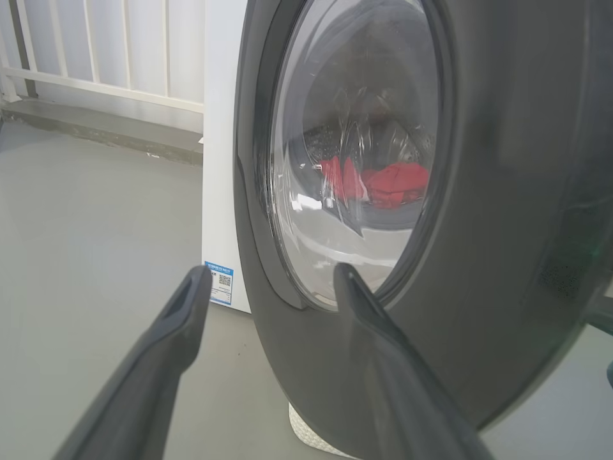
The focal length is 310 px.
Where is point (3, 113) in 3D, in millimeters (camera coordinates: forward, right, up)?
(1415, -1585, 614)

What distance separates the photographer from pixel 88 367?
0.539m

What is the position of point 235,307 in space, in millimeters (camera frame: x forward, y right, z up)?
(705, -163, -178)

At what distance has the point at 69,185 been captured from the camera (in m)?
1.049

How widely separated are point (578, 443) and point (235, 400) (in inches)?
25.29

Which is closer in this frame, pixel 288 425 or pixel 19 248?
pixel 288 425

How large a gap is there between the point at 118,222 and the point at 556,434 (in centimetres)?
116.8

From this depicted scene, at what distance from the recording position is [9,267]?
2.262ft

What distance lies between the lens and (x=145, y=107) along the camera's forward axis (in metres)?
1.402

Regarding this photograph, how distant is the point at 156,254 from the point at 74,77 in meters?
1.174

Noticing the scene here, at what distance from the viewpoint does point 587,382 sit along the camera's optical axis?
0.746 m

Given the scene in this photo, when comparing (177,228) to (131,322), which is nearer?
(131,322)

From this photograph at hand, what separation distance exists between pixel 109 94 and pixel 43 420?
1.477 m

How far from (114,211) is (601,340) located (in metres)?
1.442

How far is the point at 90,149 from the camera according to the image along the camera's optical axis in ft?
4.334

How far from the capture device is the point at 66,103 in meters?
1.480

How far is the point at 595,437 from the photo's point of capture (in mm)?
630

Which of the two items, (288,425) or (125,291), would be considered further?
(125,291)

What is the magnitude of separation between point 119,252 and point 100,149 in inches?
32.38

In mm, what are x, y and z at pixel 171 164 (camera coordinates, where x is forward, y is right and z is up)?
(1325, -599, 289)

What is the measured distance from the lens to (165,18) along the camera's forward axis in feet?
3.685

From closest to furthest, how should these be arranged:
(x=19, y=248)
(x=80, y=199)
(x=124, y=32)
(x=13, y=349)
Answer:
1. (x=13, y=349)
2. (x=19, y=248)
3. (x=80, y=199)
4. (x=124, y=32)

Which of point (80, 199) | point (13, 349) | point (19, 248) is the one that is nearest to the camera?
point (13, 349)
